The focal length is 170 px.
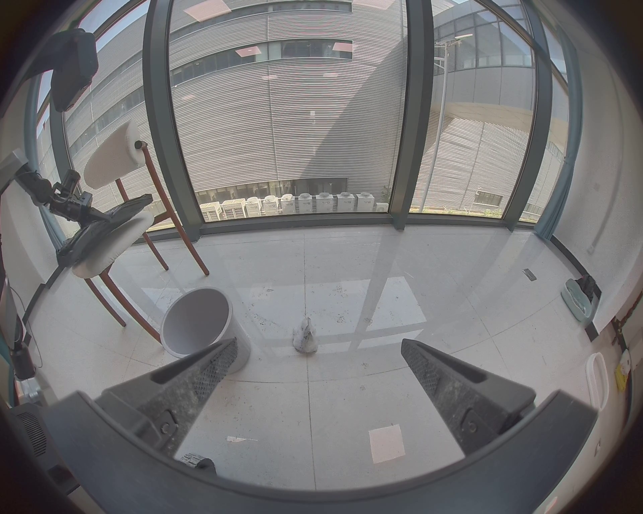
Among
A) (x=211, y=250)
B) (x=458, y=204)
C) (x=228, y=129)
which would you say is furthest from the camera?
(x=458, y=204)

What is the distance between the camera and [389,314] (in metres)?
0.669

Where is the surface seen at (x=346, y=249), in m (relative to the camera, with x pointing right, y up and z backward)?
(0.147, 0.048, -1.002)

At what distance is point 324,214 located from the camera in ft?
3.917

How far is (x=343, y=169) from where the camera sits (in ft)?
3.384

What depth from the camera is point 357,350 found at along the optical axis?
56.4 cm

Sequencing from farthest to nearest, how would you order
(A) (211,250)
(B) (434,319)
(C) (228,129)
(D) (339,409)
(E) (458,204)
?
(E) (458,204) > (A) (211,250) > (C) (228,129) > (B) (434,319) > (D) (339,409)

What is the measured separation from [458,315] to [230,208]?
1.492 meters

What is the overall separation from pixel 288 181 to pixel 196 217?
70.7 centimetres

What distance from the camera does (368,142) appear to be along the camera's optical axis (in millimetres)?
928

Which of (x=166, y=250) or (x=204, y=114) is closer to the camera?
(x=204, y=114)

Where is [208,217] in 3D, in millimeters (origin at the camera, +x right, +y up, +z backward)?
(-849, 303, -1153)

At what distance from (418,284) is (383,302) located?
0.227 meters

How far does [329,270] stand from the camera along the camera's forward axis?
2.865 ft

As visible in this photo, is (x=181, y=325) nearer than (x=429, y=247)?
Yes

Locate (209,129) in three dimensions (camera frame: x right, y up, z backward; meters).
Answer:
(-0.669, 0.767, -0.775)

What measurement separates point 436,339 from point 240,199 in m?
1.356

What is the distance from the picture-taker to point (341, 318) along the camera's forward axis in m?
0.665

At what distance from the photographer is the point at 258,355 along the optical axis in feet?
1.793

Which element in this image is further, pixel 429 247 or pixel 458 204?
pixel 458 204

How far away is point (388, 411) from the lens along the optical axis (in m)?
0.397

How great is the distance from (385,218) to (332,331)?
900 millimetres

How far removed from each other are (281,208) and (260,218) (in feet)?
0.567
